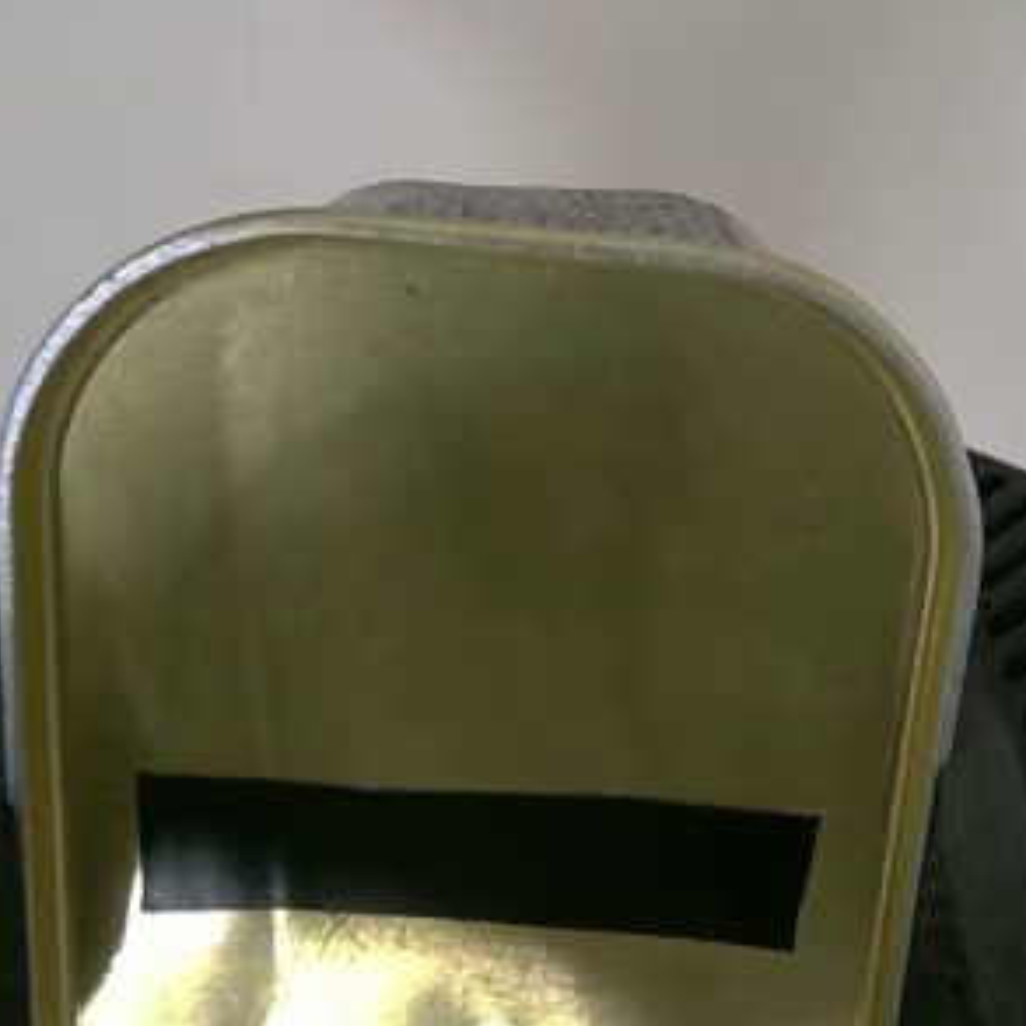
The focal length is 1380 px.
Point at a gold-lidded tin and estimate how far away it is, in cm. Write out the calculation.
Position in the image: (397, 516)
Opposite edges: (8, 717), (950, 717)
Size in pixels = 950 - 8 = 942 px
Physical size ≈ 5.5 cm
Distance from the camera = focal length × physical size / size in pixels = 1380 × 5.5 / 942 = 8.1 cm
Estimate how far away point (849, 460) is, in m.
0.080
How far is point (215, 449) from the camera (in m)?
0.079
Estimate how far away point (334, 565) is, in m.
0.081
